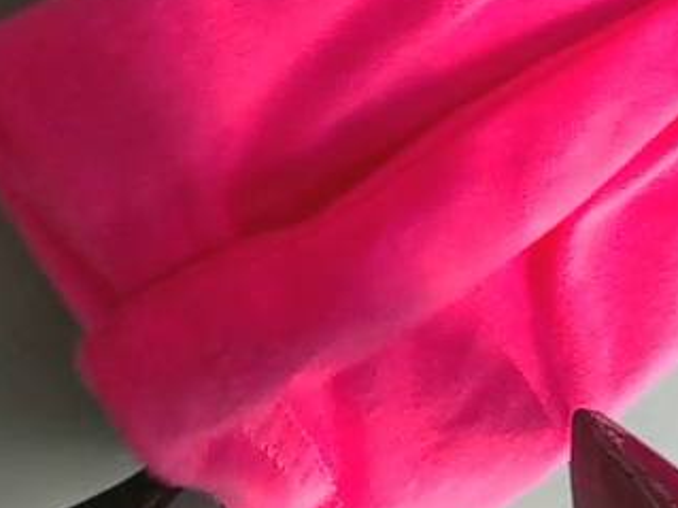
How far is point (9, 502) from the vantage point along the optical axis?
0.134 meters

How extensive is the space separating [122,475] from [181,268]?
0.049 m

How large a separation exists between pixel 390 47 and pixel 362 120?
1.0 centimetres

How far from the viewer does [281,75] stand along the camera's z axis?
11.0 centimetres

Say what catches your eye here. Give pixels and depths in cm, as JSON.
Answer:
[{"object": "pink-red t-shirt", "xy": [515, 177], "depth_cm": 12.2}]

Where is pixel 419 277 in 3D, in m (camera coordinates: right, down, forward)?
(0.012, 0.004, 0.120)

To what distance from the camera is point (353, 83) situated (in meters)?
0.114

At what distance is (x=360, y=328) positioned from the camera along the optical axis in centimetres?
12.0

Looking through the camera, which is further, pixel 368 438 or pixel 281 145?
pixel 368 438

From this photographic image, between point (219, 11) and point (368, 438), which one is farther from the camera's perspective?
point (368, 438)

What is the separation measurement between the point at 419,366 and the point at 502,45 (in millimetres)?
52

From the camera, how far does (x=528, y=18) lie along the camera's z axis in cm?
12.2

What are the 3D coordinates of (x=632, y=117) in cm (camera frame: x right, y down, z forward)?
(4.5, -2.1, 12.8)

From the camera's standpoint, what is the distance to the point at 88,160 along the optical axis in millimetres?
102

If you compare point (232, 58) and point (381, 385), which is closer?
point (232, 58)

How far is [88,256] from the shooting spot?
0.108 meters

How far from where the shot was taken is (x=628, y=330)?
0.151 metres
